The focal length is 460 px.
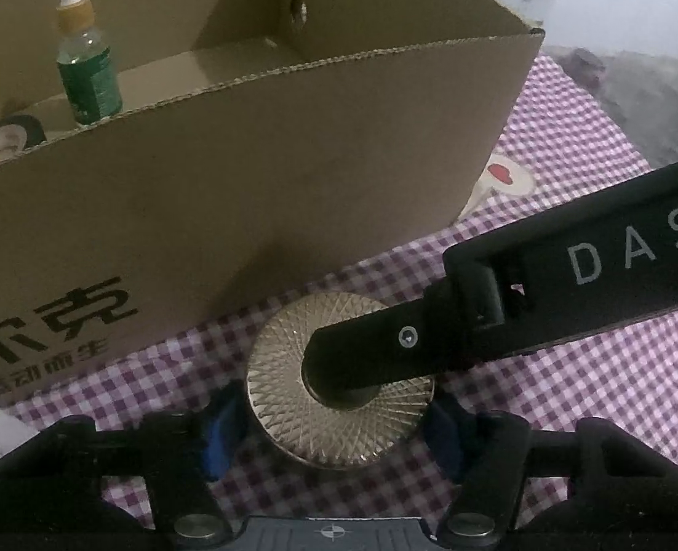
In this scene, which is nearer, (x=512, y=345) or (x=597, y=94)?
(x=512, y=345)

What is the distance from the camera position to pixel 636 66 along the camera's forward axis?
58.72 inches

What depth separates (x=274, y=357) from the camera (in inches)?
5.25

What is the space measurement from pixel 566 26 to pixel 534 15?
54.7 centimetres

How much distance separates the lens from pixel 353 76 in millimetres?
112

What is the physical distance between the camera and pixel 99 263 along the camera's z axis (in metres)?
0.120

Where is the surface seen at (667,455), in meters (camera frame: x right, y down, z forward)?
(0.158, 0.085, 0.167)

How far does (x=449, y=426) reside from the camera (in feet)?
0.364

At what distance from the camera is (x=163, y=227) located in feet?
0.404

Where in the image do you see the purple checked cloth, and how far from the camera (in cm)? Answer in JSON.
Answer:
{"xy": [610, 370], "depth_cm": 19.0}

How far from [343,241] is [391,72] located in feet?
0.262

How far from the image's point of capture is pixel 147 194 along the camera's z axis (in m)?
0.110

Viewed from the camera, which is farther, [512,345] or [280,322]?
[280,322]

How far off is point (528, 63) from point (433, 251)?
0.329 ft

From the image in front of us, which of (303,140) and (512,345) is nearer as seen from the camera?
(512,345)

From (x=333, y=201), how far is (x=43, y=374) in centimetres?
12.8

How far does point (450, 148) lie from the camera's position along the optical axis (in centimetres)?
16.6

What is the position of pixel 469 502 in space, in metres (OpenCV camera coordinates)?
(0.022, 0.038, 0.068)

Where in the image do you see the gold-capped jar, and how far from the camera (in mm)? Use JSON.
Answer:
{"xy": [339, 438], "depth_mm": 122}

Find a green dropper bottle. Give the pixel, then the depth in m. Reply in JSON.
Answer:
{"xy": [85, 57], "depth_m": 0.198}

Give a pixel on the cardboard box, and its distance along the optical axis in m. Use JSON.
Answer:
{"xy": [186, 222], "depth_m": 0.127}
